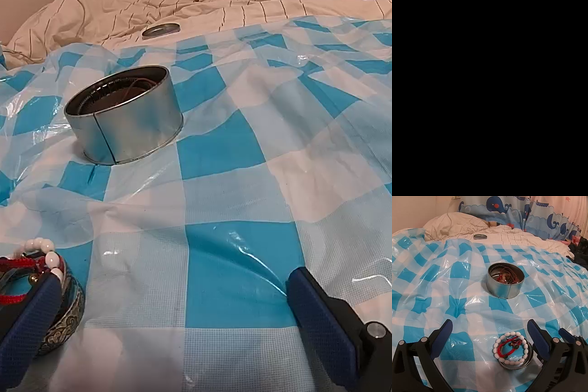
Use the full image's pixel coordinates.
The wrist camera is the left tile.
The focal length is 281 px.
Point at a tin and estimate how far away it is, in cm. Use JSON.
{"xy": [126, 114], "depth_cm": 20.3}
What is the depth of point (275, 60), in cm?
27.4
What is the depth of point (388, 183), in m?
0.119
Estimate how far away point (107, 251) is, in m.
0.136
